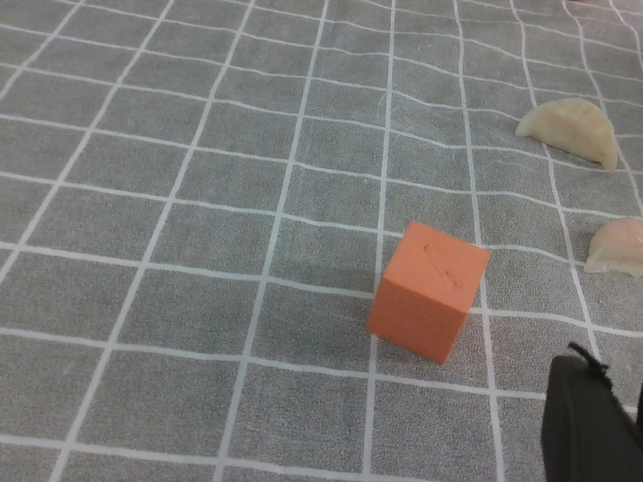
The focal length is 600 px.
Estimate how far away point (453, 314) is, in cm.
22.2
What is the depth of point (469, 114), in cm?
36.8
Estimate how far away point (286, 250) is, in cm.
26.7
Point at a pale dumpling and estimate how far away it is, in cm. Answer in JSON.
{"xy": [571, 130], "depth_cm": 35.9}
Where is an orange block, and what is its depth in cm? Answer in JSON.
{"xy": [429, 298], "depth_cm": 22.1}
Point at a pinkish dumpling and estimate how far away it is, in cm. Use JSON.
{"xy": [629, 248], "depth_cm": 31.0}
